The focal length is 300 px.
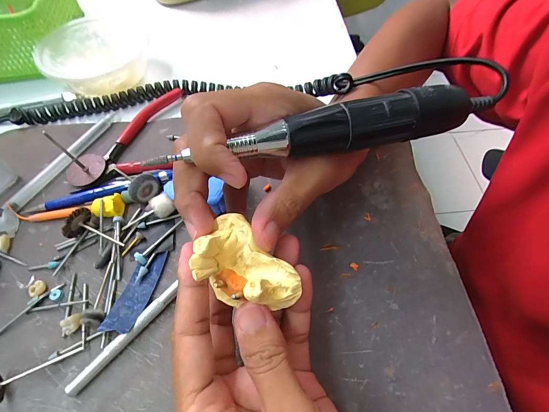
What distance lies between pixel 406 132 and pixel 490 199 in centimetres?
21.6

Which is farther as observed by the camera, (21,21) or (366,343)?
(21,21)

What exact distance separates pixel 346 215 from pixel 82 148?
23.9cm

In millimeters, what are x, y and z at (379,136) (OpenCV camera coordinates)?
(56, -37, 160)

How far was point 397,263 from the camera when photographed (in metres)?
0.21

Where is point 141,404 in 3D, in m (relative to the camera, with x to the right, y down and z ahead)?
(-0.076, 0.114, 0.171)

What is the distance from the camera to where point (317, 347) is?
0.19 meters

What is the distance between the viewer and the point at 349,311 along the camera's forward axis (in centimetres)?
19.7

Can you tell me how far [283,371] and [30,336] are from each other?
0.17 metres

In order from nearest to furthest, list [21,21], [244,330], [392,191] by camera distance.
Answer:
1. [244,330]
2. [392,191]
3. [21,21]

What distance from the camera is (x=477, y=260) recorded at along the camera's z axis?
34.2 centimetres

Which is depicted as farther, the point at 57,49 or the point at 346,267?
the point at 57,49

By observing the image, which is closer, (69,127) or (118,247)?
(118,247)

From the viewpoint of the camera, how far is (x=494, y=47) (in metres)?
0.26

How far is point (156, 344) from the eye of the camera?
188 millimetres

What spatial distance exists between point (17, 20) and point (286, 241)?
33.6 centimetres

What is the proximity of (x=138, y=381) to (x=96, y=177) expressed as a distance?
6.21 inches

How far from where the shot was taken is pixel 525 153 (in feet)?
0.89

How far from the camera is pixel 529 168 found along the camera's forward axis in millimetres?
268

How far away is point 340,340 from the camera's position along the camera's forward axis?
18.8cm

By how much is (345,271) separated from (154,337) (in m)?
0.13

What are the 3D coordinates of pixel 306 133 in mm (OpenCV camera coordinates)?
(16, -36, 149)

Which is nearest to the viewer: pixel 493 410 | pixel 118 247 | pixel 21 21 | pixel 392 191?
pixel 493 410
